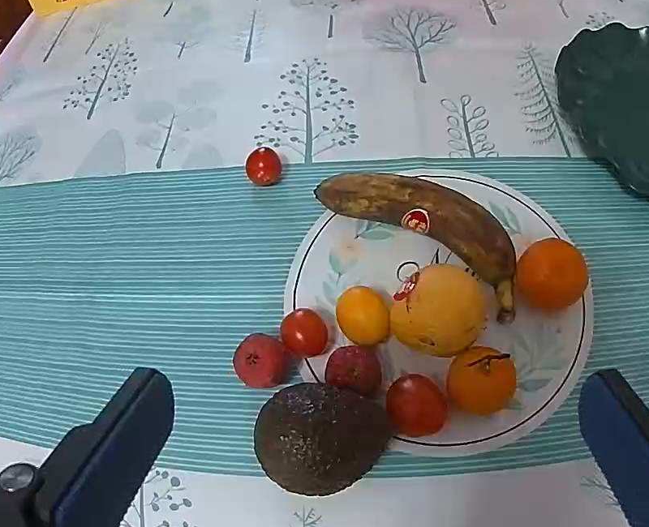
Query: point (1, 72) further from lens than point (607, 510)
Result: yep
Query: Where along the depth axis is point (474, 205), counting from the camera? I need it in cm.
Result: approx. 31.0 cm
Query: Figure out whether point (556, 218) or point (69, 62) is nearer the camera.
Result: point (556, 218)
